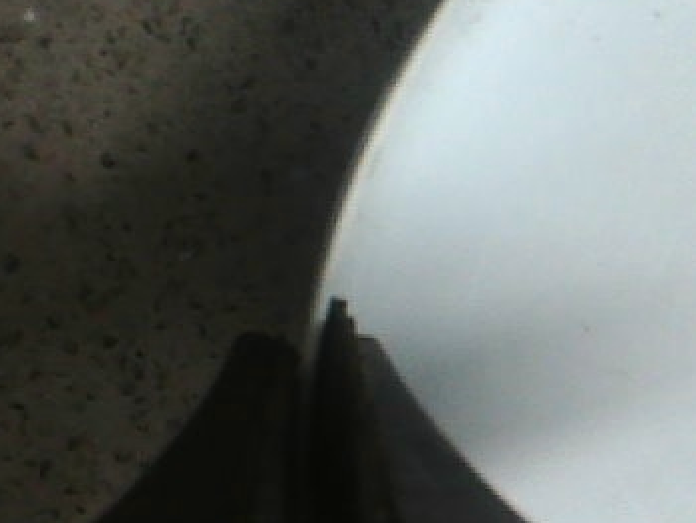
<question>Depth of the surface at (239,456) from the viewer? Use cm.</question>
<answer>Estimated at 9.0 centimetres.</answer>
<question>From the camera, how far is the surface at (595,380)? Use cm.</question>
<answer>About 16.3 centimetres.</answer>
<question>how far away is the surface at (88,209) from the camera in this shot
Use cm.</question>
<answer>Depth: 14.7 centimetres.</answer>
<question>Straight-line distance, the surface at (565,130) to the surface at (30,315)? Use cm.</question>
<answer>Looks like 8.6 centimetres.</answer>
<question>Give the depth of the surface at (30,315) relative to the camera. Use cm.</question>
<answer>Estimated at 14.4 centimetres.</answer>
